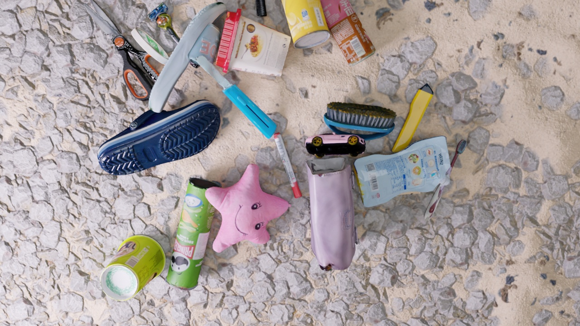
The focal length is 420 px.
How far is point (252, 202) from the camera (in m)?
0.83
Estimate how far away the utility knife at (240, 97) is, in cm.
80.4
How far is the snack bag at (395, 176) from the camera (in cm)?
83.8
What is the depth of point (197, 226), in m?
0.85
